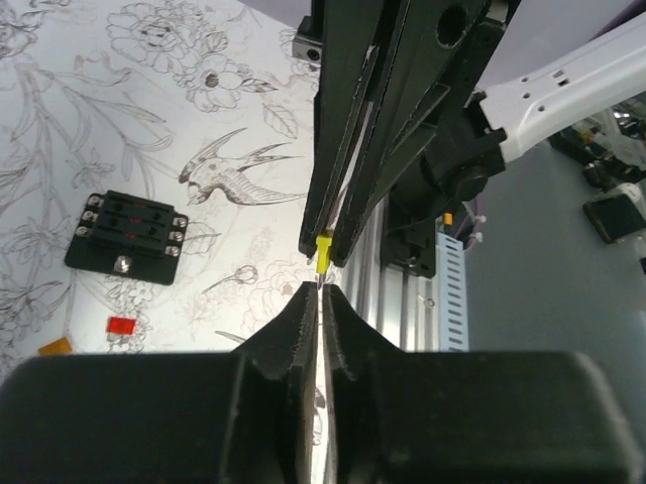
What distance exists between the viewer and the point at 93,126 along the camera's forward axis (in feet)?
1.241

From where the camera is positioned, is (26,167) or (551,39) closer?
(26,167)

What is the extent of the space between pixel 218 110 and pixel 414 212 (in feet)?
0.836

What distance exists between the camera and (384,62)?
0.388 ft

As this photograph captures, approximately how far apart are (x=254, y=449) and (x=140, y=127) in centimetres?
42.4

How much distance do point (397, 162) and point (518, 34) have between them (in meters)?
0.594

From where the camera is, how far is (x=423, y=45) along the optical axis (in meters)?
0.112

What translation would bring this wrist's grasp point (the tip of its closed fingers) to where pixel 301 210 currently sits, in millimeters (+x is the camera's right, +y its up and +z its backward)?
(-18, 54, -285)

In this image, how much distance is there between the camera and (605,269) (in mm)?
610

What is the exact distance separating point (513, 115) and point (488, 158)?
0.141 ft

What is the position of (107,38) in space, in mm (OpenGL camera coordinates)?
(-238, 225, -430)

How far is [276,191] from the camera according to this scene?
17.00 inches

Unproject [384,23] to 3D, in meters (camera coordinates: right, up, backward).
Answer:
(0.018, 0.065, -0.116)

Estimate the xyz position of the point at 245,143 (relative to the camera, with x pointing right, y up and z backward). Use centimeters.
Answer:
(-8.7, 11.2, -44.4)

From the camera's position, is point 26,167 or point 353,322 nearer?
point 353,322

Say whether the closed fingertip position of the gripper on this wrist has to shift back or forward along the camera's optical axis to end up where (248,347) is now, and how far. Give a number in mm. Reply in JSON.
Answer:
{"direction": "back", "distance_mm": 65}

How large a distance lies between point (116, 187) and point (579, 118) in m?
0.431

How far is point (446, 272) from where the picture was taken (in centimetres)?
47.4

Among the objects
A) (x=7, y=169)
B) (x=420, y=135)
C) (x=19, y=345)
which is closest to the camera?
(x=420, y=135)

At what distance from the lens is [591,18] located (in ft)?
1.881

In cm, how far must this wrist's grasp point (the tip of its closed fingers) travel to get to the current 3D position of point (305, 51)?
10.3

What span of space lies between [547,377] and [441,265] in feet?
1.509

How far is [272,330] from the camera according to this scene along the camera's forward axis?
0.096 metres

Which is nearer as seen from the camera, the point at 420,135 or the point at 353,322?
the point at 353,322

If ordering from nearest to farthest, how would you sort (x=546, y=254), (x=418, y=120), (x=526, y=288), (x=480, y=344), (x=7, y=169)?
1. (x=418, y=120)
2. (x=7, y=169)
3. (x=480, y=344)
4. (x=526, y=288)
5. (x=546, y=254)

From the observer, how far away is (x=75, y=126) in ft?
1.216

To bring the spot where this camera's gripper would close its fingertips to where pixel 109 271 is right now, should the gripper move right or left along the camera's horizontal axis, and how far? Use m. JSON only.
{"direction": "left", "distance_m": 0.171}
